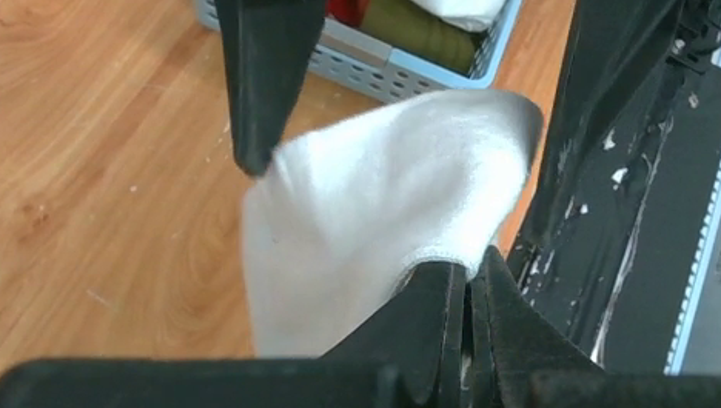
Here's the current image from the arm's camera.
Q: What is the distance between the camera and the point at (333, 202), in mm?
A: 181 mm.
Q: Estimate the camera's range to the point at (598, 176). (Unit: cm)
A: 49.5 cm.
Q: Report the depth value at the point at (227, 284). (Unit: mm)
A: 434 mm.
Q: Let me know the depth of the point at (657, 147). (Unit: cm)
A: 50.9 cm.
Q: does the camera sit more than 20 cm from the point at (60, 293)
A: Yep.
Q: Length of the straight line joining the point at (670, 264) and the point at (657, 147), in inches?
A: 3.8 in.
